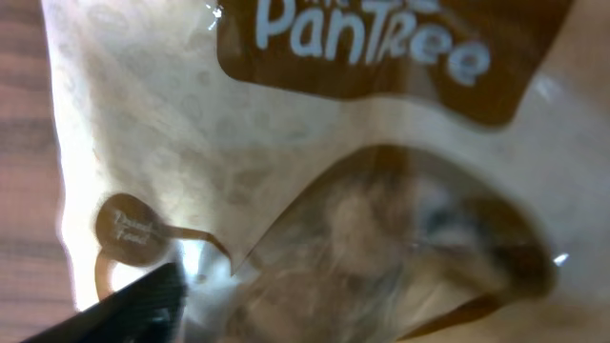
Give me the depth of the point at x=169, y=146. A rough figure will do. approx. 8cm
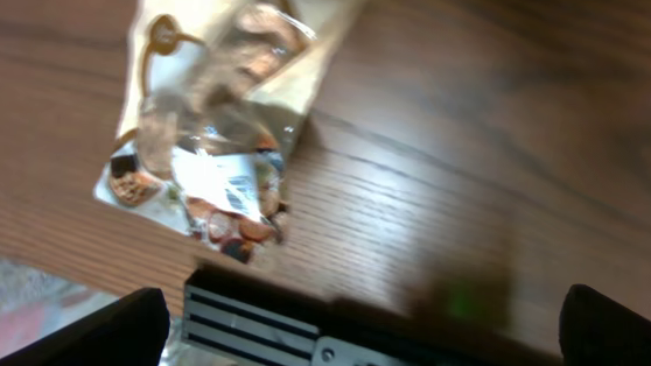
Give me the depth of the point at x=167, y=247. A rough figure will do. approx. 29cm
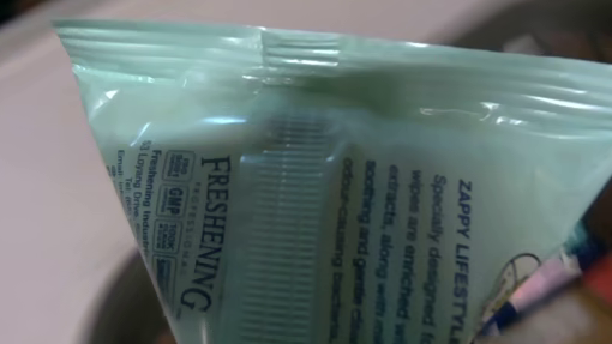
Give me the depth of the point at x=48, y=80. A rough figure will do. approx. 32cm
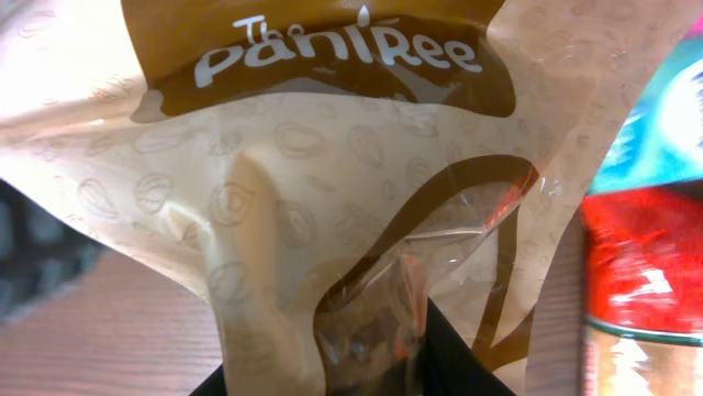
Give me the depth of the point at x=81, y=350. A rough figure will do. approx. 24cm
